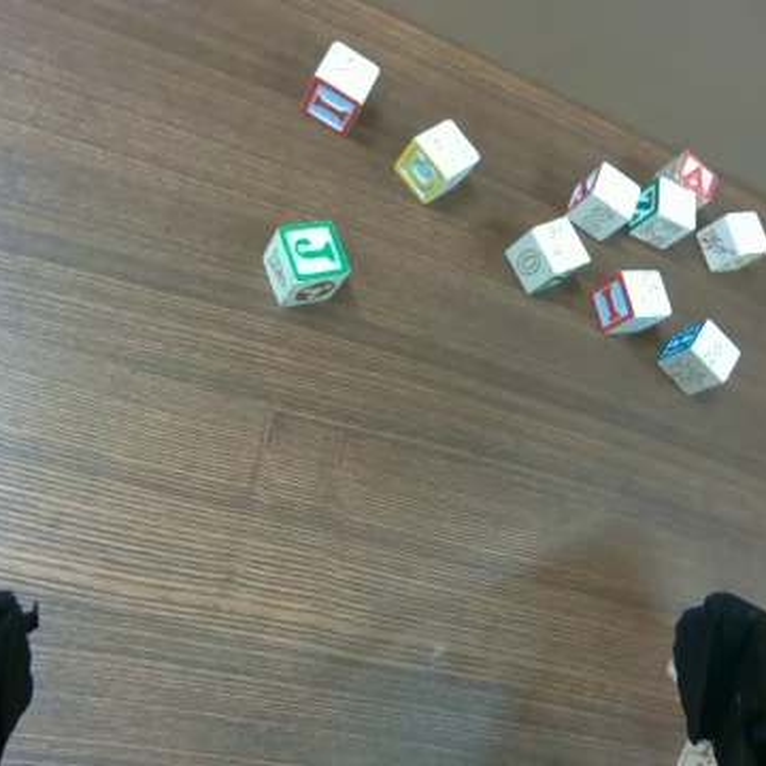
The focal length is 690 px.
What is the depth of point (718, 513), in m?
0.416
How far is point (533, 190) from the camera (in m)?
0.441
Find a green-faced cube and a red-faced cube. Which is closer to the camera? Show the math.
Green-faced cube: at (307, 254), depth ≈ 32.9 cm
Red-faced cube: at (345, 77), depth ≈ 37.2 cm
Compare the depths: 32.9 < 37.2
Closer: green-faced cube
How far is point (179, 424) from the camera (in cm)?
31.2
